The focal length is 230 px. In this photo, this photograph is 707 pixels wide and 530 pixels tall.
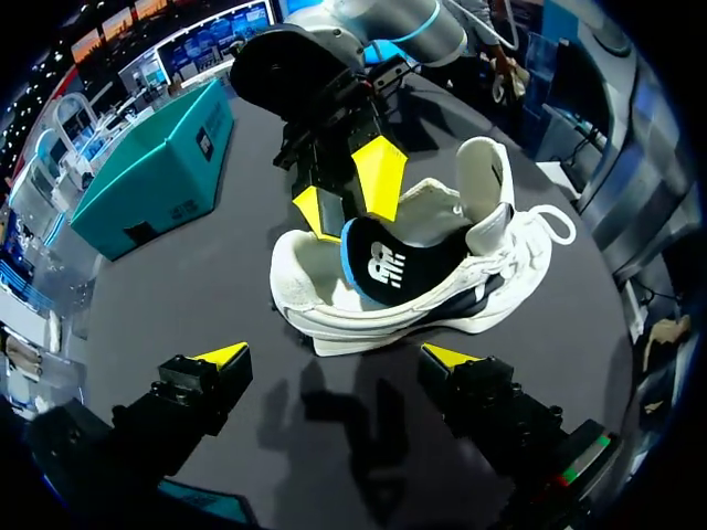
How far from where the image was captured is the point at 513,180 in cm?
30.2

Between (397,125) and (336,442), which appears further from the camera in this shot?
(397,125)

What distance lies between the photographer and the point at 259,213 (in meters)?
0.30

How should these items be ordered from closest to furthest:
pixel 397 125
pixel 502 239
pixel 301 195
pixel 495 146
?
pixel 495 146 < pixel 502 239 < pixel 301 195 < pixel 397 125

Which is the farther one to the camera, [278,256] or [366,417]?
[366,417]

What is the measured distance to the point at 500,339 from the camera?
196mm

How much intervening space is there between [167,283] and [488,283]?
0.38 metres

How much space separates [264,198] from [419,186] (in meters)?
0.24

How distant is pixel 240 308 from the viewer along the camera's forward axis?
239mm

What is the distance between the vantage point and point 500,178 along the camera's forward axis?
0.10m

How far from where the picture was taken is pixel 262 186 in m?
0.33

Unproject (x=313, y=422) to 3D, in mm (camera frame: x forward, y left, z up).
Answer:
(179, 31, -146)

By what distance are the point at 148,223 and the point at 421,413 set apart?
45.7 cm

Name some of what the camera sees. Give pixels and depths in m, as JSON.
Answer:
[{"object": "black insole", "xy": [398, 260], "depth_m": 0.146}]

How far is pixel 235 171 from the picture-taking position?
0.36 m

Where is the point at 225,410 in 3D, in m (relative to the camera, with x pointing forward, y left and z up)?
(0.069, 0.047, -0.057)

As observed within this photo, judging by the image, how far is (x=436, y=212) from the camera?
0.17m

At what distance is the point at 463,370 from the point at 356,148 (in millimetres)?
118
